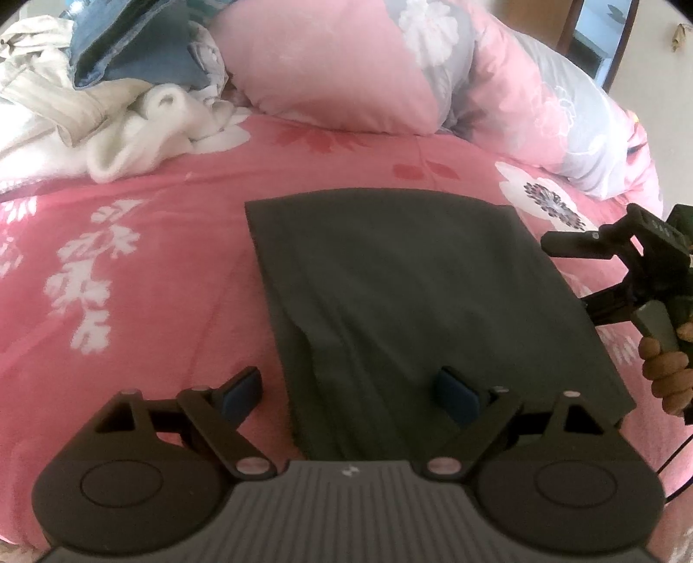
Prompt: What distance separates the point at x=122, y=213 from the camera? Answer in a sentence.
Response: Measured from the camera, the point at x=122, y=213 is 219 millimeters away.

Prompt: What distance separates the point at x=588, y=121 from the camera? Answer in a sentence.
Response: Measured from the camera, the point at x=588, y=121 is 422 millimeters away.

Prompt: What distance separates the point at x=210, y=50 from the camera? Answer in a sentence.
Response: Measured from the camera, the point at x=210, y=50 is 298 millimeters away.

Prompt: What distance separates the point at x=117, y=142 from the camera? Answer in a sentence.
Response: Measured from the camera, the point at x=117, y=142 is 226 millimeters away.

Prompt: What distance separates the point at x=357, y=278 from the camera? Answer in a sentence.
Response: Measured from the camera, the point at x=357, y=278 is 173 millimeters away.

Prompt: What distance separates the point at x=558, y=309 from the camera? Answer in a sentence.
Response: Measured from the camera, the point at x=558, y=309 is 218 millimeters away.

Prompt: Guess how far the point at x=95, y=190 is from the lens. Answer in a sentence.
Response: From the lens, the point at x=95, y=190 is about 224 millimeters away.

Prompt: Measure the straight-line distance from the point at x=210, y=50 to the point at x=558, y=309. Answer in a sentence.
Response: The estimated distance from the point at x=558, y=309 to the point at x=210, y=50 is 484 millimeters.

